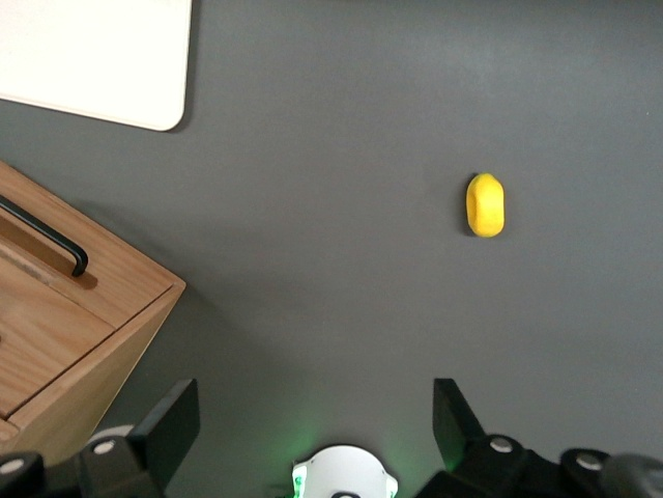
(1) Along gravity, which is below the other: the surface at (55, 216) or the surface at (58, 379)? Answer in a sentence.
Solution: The one that's lower is the surface at (55, 216).
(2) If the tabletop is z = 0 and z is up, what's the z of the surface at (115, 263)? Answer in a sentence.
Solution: Measured up from the tabletop, the surface at (115, 263) is at 6.0 cm.
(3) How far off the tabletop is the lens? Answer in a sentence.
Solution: The camera is 55.6 cm above the tabletop.
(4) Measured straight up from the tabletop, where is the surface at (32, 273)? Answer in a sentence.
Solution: Relative to the tabletop, the height of the surface at (32, 273) is 16.2 cm.
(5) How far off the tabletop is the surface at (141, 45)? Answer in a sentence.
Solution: Measured up from the tabletop, the surface at (141, 45) is at 0.0 cm.
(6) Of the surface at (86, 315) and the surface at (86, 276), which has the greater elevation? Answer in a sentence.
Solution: Of the surface at (86, 315) and the surface at (86, 276), the surface at (86, 315) is higher.
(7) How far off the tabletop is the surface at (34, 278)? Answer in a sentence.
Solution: Relative to the tabletop, the height of the surface at (34, 278) is 16.6 cm.
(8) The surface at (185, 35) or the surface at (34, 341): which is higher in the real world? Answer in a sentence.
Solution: Of the surface at (185, 35) and the surface at (34, 341), the surface at (34, 341) is higher.
